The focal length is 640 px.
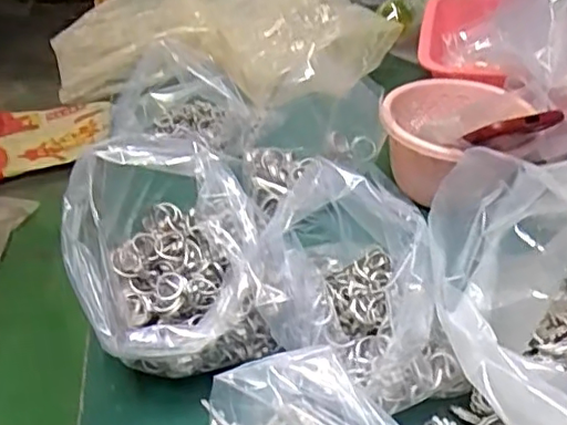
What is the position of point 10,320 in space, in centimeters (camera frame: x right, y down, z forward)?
(-65.5, 25.9, 148.3)

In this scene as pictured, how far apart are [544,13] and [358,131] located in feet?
0.811

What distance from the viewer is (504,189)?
0.421 m

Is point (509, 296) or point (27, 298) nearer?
point (509, 296)

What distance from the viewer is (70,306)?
5.145 ft

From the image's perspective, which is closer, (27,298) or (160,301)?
(160,301)

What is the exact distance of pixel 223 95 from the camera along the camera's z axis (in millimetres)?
616

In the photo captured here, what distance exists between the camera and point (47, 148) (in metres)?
1.867

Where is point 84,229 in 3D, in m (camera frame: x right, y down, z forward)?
(-0.127, 0.011, 0.399)

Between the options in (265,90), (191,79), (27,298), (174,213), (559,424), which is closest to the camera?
(559,424)

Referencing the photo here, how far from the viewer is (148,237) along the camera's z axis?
0.475 metres

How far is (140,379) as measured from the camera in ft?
1.527

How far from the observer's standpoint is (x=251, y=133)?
2.143ft

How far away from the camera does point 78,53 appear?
935 mm

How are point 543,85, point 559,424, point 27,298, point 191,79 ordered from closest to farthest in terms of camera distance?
1. point 559,424
2. point 543,85
3. point 191,79
4. point 27,298

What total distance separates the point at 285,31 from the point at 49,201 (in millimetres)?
1163

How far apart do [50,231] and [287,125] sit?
1.320 metres

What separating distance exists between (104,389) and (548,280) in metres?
0.313

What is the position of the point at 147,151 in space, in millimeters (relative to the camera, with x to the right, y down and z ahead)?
(-91, -41, 425)

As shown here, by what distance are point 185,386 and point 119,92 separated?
438 millimetres

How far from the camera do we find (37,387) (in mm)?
1290

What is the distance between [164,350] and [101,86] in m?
0.496

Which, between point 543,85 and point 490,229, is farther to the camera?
point 543,85
